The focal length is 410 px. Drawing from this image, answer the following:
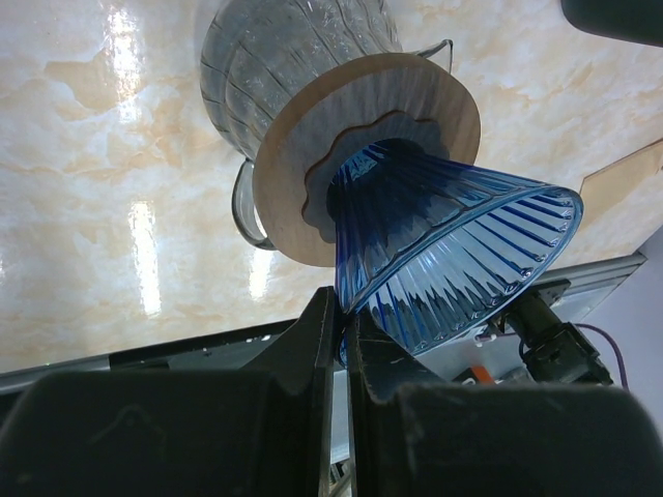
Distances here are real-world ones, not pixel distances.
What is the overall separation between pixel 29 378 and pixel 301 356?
0.359 meters

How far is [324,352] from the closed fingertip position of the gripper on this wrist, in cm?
6.0

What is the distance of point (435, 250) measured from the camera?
180mm

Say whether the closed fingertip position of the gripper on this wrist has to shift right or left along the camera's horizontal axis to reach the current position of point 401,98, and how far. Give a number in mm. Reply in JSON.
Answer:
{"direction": "right", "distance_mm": 21}

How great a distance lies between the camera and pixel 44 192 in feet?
0.745

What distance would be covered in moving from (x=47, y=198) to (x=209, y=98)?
115mm

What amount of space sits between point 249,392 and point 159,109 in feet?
0.735

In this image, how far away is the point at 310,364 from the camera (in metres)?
0.081

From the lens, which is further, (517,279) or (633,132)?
(633,132)

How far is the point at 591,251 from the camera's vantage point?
618mm

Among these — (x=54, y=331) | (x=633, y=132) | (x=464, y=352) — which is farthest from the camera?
(x=464, y=352)

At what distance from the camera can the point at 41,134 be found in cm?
20.5

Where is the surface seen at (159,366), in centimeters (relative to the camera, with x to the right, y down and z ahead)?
(-17.0, 11.2, 38.4)

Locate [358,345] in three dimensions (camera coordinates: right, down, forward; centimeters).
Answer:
(0.5, 2.2, 9.2)

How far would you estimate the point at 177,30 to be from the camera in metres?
0.195

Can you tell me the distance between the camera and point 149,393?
0.108ft

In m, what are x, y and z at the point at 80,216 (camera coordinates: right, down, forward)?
(-0.158, -0.020, 0.247)

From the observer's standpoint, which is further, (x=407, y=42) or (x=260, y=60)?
(x=407, y=42)

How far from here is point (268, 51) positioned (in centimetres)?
17.7

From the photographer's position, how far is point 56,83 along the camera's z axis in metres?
0.191

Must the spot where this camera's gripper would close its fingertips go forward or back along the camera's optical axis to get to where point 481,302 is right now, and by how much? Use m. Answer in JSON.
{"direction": "forward", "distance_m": 0.025}

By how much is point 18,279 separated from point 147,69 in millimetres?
168

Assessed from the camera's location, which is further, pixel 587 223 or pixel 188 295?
pixel 587 223

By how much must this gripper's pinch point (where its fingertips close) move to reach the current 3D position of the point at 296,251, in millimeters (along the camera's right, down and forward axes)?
(-17, -18, 18)

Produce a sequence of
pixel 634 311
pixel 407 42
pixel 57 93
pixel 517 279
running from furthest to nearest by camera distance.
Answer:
pixel 634 311 → pixel 407 42 → pixel 57 93 → pixel 517 279

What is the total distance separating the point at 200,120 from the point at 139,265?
0.407 feet

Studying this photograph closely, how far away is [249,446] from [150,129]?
9.16 inches
